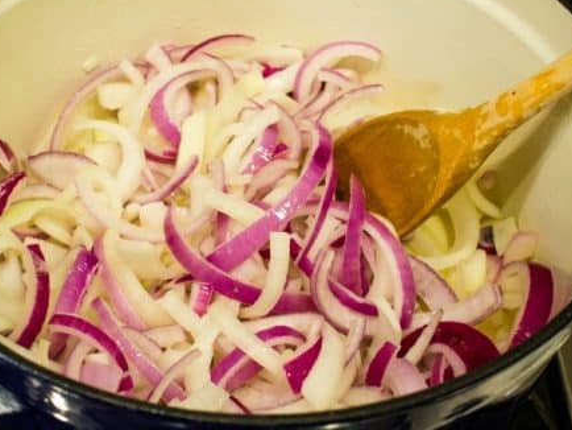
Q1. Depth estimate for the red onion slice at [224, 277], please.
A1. 0.487 m

